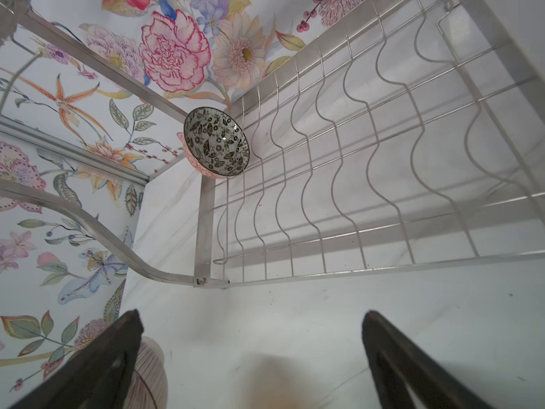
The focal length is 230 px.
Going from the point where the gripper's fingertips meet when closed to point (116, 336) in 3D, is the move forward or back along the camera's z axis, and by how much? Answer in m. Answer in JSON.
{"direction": "back", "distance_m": 0.020}

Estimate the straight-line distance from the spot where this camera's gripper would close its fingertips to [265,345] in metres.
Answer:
0.238

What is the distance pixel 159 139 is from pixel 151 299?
38.2 centimetres

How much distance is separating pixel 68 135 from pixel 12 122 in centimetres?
11.3

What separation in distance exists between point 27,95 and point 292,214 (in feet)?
2.074

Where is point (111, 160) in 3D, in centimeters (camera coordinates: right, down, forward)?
(-50.4, -12.9, 65.9)

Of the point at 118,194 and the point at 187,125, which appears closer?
the point at 187,125

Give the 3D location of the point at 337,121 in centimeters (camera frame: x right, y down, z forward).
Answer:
(8.5, -10.4, 31.5)

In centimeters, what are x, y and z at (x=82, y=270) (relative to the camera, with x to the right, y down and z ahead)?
(-52.0, 16.9, 57.8)

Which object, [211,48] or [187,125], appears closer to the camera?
[187,125]

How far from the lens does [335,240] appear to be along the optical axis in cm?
28.2

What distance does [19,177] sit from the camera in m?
0.503

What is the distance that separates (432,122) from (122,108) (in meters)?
0.590

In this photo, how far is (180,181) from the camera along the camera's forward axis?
1.871ft

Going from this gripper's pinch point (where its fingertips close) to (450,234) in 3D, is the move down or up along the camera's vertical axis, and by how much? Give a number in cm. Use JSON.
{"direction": "up", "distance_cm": 2.3}

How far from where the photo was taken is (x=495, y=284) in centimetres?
20.1

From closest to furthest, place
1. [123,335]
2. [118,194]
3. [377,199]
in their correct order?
[123,335], [377,199], [118,194]

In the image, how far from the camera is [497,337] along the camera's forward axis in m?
0.193

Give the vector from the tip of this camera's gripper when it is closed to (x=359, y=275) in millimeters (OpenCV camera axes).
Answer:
(101, 23, 163)

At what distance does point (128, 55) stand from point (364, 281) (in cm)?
51.8

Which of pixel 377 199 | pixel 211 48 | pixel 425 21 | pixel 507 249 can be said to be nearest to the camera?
pixel 507 249

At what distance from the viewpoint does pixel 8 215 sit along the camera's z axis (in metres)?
0.477

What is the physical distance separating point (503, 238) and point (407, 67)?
19.3 cm

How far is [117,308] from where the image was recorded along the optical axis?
24.71 inches

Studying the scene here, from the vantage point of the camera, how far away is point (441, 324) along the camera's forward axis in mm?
213

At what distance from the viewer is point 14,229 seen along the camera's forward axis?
1.584 ft

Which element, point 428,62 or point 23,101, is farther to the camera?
point 23,101
